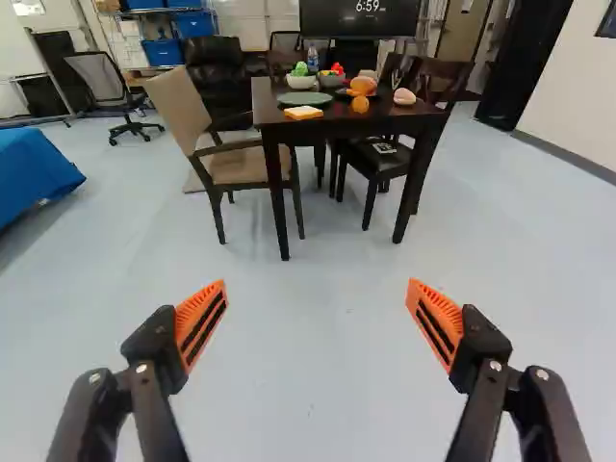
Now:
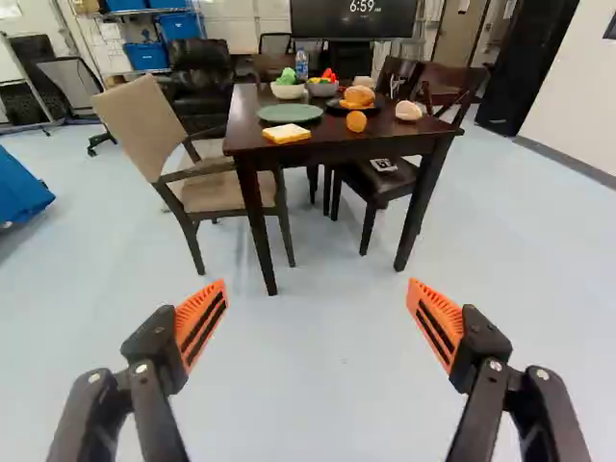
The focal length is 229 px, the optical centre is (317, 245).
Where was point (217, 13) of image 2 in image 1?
[229, 13]
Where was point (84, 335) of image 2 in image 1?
[123, 288]
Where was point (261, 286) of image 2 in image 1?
[275, 255]
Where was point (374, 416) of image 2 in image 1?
[372, 350]
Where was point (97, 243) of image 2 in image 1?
[127, 217]
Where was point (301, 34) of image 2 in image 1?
[310, 32]
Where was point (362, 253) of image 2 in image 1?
[364, 228]
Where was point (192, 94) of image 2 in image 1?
[207, 89]
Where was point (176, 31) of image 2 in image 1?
[191, 29]
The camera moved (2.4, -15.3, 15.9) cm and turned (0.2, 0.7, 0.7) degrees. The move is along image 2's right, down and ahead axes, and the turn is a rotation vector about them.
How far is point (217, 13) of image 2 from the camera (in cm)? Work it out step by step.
Match in image 1: (229, 13)
Lens distortion: too large to triangulate
Depth ≈ 304.3 cm
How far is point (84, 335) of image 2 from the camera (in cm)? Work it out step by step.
Match in image 1: (123, 288)
Lens distortion: too large to triangulate
Depth ≈ 95.8 cm
